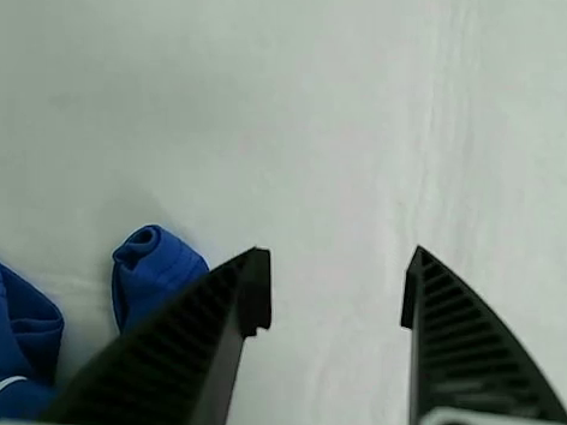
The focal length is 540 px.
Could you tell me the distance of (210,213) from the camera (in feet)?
0.780

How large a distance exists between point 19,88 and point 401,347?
205mm

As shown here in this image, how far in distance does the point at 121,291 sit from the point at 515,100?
0.177 meters

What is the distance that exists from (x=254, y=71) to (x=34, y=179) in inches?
4.47

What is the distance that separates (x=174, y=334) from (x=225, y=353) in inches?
0.42

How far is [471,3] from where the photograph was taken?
0.212m

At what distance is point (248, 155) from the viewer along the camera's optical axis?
0.764 feet

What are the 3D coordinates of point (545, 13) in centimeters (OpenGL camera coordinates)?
(10.2, 7.7, -20.7)

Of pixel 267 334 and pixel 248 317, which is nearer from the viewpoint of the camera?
pixel 248 317

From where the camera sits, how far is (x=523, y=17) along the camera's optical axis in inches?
8.21

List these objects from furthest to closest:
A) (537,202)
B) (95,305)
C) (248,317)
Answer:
1. (95,305)
2. (537,202)
3. (248,317)

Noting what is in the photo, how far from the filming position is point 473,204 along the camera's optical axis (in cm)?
21.7

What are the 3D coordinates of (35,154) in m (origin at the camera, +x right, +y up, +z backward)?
(-0.114, 0.027, -0.251)

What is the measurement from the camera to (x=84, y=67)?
0.800ft

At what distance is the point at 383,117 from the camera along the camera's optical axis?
0.221m

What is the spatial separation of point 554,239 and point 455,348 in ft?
0.462

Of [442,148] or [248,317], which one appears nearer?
[248,317]

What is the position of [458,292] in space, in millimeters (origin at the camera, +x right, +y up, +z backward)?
(36, -16, -111)

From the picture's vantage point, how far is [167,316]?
0.106m

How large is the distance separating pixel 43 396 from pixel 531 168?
8.41 inches

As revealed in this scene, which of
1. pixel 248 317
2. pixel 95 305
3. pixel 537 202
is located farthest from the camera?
pixel 95 305

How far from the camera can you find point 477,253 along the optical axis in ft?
0.716
